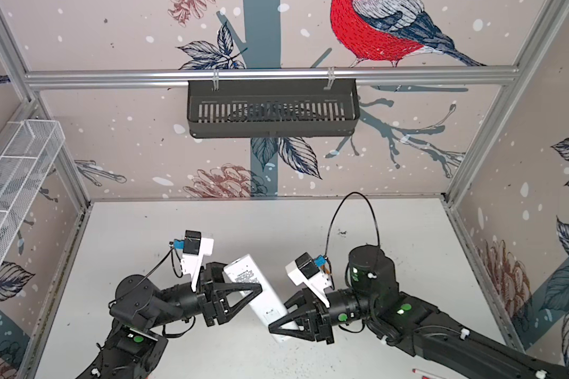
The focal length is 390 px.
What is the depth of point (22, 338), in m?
0.983
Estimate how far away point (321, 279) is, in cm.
64.0
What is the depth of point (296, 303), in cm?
68.0
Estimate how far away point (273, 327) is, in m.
0.663
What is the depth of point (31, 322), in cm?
101.4
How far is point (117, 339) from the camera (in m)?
0.610
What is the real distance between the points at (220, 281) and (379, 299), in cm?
26.8
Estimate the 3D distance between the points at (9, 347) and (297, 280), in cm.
73.7
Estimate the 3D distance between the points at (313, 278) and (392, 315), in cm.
13.4
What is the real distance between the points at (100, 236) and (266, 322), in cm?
71.1
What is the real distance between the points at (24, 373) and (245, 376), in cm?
54.7
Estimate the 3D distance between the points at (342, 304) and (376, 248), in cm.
10.9
